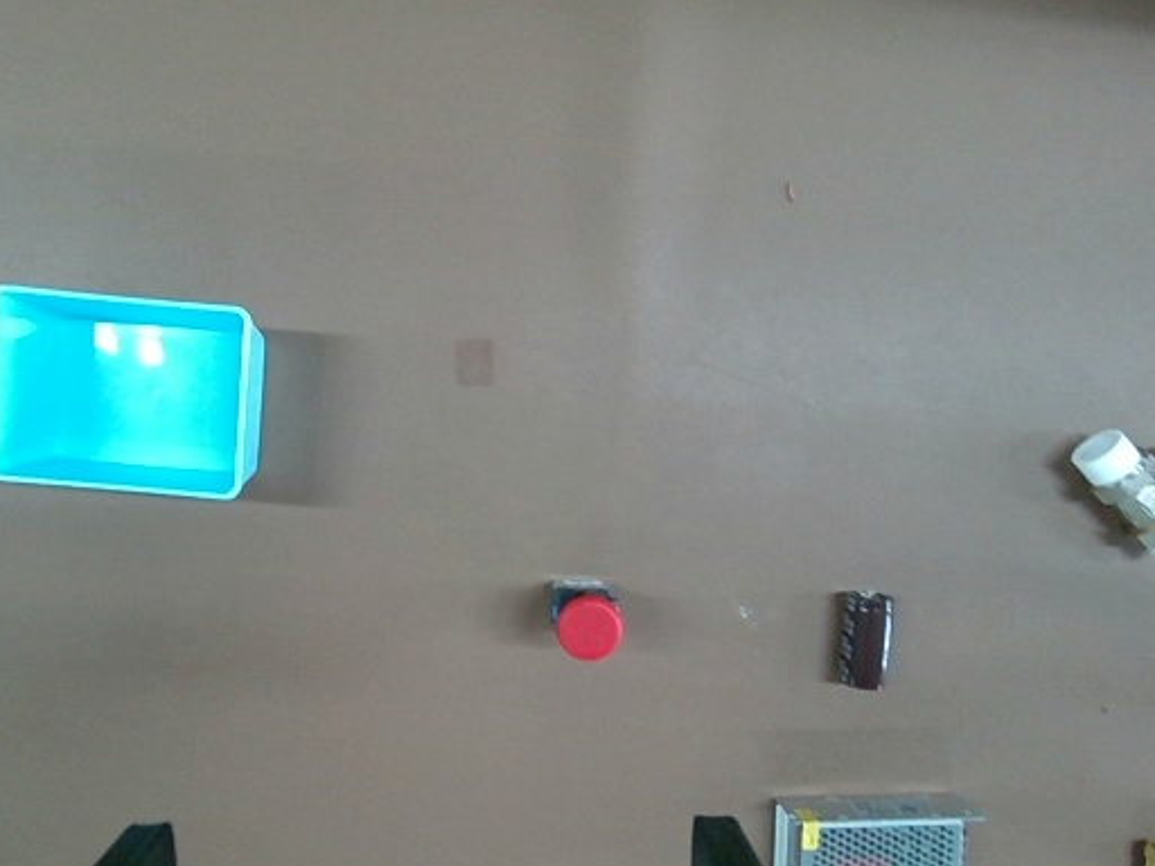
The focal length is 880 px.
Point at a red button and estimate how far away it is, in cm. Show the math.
Position in the image: (589, 623)
Endpoints: (558, 626), (623, 626)
Size in pixels = 623 − 558 = 65 px
Real size ≈ 3.8 cm
Distance from the camera = focal length × real size ÷ size in pixels = 880 × 3.8 ÷ 65 = 51.4 cm
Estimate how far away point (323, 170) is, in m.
0.544
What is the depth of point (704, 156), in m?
0.552
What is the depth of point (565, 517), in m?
0.573
